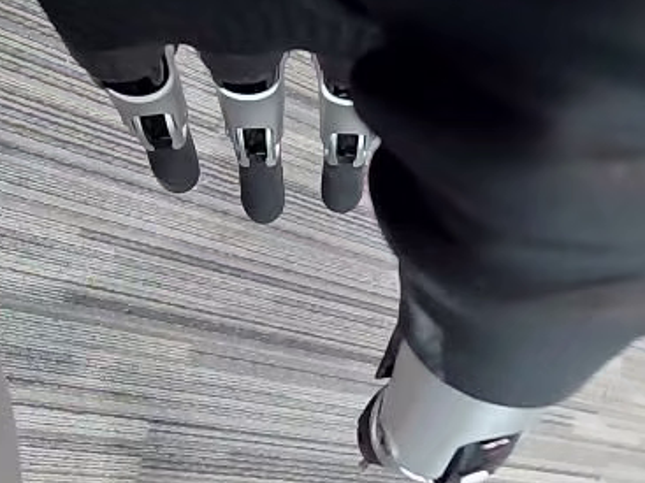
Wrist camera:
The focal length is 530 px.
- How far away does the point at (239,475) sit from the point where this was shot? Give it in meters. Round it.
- I'd say 0.60 meters.
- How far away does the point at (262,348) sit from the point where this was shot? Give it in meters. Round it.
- I'd say 0.63 meters.
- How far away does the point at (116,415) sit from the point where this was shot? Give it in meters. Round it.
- I'd say 0.56 meters.
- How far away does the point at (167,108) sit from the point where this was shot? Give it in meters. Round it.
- I'd say 0.15 meters.
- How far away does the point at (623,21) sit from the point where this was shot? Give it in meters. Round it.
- I'd say 0.05 meters.
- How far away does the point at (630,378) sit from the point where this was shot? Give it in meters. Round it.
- I'd say 0.93 meters.
